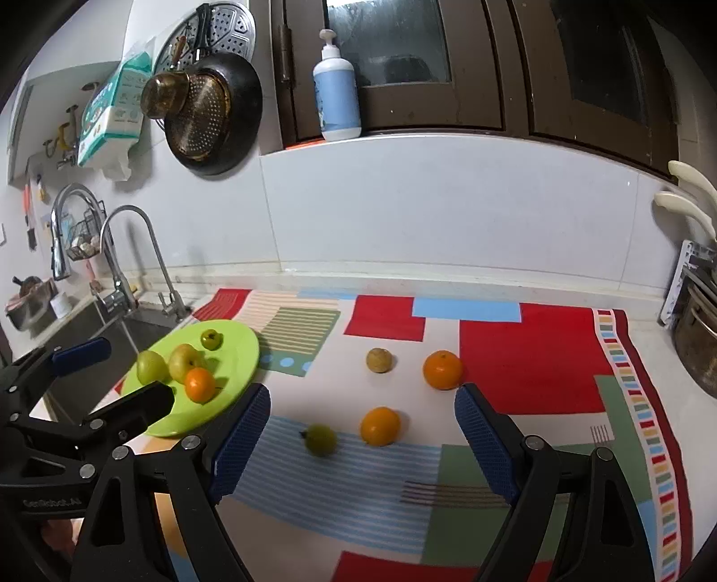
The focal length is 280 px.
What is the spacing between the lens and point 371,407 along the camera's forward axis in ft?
0.86

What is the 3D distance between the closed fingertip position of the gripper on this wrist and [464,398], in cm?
4.8

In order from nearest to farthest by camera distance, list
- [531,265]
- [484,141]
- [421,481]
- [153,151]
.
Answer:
[421,481], [484,141], [531,265], [153,151]

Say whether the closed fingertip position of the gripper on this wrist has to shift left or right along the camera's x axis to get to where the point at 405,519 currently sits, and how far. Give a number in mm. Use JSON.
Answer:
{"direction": "right", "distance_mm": 31}

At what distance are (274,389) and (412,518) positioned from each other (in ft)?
0.66

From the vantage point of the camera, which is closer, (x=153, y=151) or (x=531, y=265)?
(x=531, y=265)

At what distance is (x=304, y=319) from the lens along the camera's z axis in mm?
412

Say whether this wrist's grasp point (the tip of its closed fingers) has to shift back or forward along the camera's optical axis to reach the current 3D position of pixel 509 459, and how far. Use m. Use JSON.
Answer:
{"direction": "back", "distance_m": 0.065}

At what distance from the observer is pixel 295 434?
0.788 feet

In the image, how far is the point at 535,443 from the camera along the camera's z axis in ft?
0.22

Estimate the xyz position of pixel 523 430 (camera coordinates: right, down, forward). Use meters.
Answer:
(0.151, 0.115, 0.210)

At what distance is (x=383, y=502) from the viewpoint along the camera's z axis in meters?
0.18

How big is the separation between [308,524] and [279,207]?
423 mm

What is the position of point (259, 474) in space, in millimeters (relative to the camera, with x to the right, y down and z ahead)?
(-92, 148, 200)

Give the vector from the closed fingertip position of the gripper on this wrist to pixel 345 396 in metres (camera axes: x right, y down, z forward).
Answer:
(-0.019, 0.056, 0.149)

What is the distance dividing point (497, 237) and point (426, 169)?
0.444 feet

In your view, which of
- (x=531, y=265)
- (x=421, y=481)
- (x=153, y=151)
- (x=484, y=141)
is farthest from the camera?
(x=153, y=151)

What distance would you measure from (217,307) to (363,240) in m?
0.29

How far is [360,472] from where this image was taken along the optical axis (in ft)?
0.66

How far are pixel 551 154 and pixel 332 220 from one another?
0.34 metres

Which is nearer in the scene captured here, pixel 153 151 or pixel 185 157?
pixel 185 157

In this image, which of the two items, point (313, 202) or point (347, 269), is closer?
point (313, 202)

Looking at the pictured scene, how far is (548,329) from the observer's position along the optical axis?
312 millimetres

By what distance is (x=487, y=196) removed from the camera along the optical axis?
0.32 metres

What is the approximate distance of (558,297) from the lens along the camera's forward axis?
0.34 meters

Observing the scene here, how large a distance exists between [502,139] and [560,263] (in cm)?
19.8

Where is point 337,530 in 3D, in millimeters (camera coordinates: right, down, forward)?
(-19, 167, 157)
